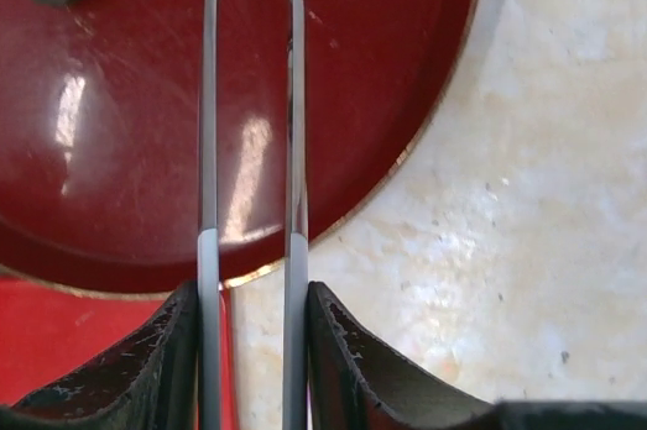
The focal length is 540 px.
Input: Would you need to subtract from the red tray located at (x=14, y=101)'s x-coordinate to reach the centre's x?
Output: no
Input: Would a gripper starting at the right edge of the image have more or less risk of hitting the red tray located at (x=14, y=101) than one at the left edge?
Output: less
